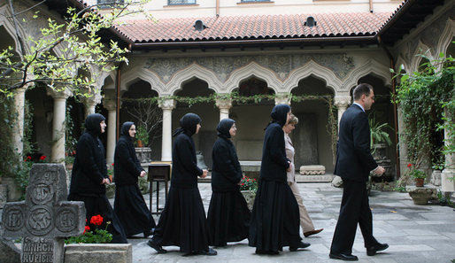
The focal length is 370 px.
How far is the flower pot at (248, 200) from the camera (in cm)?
619.5
